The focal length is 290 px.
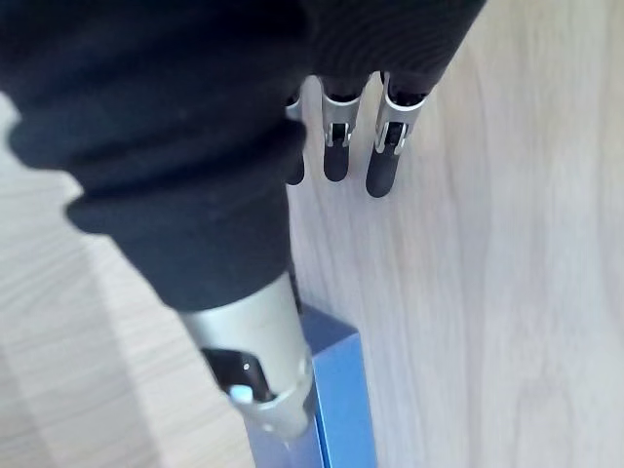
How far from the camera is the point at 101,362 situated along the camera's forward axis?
0.323 metres

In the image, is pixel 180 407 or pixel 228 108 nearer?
pixel 228 108

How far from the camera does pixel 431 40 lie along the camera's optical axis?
0.207 ft

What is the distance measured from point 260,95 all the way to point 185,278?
1.40 inches

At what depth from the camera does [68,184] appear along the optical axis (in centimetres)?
27.3

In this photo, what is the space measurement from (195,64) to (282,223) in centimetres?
3.1

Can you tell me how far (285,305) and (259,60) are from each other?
0.156 feet

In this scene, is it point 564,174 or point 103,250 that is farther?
point 103,250

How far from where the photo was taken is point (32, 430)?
30.2 centimetres

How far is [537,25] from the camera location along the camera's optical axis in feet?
0.299

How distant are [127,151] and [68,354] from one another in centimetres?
36.4

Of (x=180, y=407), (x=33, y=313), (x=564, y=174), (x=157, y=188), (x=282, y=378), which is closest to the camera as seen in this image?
(x=157, y=188)

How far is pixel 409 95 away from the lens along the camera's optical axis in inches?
4.21

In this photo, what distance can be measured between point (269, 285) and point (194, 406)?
0.395 metres

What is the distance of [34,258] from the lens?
10.93 inches

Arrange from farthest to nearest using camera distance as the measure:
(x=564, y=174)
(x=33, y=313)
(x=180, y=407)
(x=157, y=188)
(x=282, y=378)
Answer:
1. (x=180, y=407)
2. (x=33, y=313)
3. (x=564, y=174)
4. (x=282, y=378)
5. (x=157, y=188)

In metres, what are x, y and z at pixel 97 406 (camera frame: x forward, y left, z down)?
(0.328, 0.231, 0.181)

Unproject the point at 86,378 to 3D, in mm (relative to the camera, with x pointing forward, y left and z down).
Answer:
(319, 236, 146)

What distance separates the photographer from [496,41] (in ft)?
0.329

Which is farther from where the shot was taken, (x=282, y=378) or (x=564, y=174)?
(x=564, y=174)

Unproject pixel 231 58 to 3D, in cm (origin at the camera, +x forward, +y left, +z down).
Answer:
(4.4, 1.1, -2.8)

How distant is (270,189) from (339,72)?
0.130 feet

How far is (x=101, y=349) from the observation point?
322 mm
